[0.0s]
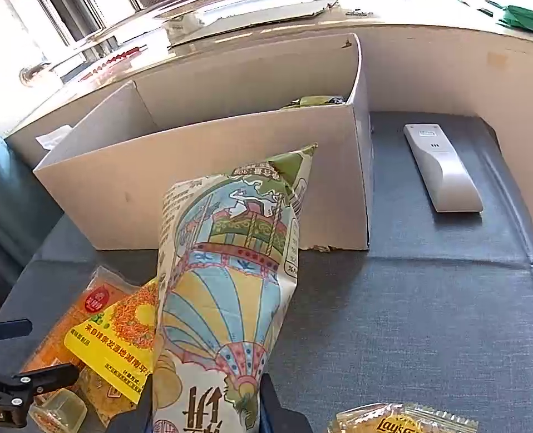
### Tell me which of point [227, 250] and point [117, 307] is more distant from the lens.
Point [117, 307]

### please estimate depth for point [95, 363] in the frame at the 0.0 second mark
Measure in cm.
Approx. 18.1 cm

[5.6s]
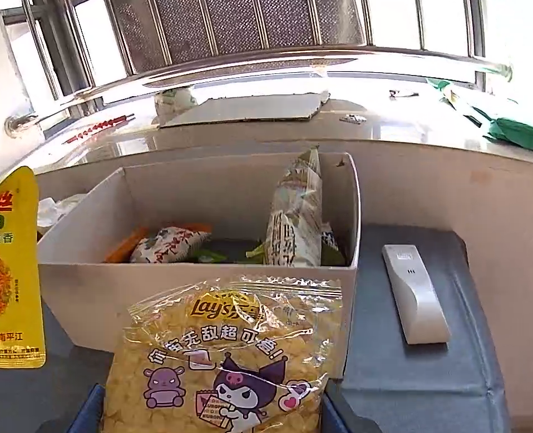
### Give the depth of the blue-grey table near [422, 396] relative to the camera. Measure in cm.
Approx. 23.7 cm

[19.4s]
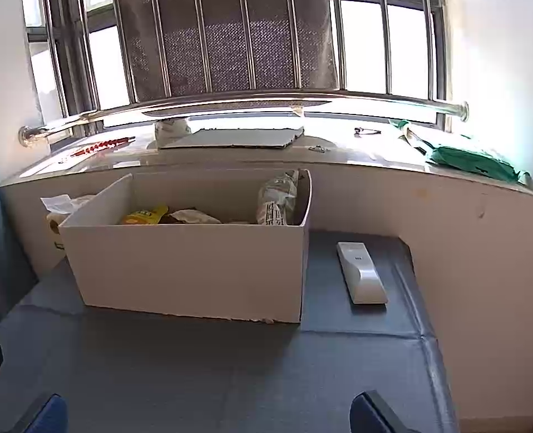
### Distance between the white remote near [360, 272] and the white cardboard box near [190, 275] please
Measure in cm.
Approx. 21.3 cm

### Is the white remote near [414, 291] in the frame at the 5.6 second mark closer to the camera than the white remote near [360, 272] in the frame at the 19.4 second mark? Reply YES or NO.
YES

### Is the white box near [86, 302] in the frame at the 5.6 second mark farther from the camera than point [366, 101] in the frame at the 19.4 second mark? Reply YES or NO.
NO

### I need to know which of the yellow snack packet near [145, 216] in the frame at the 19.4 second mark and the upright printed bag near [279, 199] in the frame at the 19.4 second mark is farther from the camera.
The yellow snack packet

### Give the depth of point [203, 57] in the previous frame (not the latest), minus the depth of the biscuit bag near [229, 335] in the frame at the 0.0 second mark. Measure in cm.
73.0 cm

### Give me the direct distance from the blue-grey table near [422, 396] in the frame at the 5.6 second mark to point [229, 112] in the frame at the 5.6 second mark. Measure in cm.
Approx. 52.8 cm

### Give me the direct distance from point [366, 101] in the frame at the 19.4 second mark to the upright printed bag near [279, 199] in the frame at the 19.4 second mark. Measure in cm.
Approx. 64.0 cm

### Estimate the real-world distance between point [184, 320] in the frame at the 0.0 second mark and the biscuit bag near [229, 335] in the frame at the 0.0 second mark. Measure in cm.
Approx. 1.4 cm

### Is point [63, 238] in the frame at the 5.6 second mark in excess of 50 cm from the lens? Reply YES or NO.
NO

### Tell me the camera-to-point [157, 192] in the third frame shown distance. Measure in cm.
Approx. 54.2 cm

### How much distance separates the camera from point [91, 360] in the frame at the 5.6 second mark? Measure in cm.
Approx. 29.4 cm

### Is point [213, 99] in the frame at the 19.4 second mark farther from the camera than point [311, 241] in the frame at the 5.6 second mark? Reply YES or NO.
YES

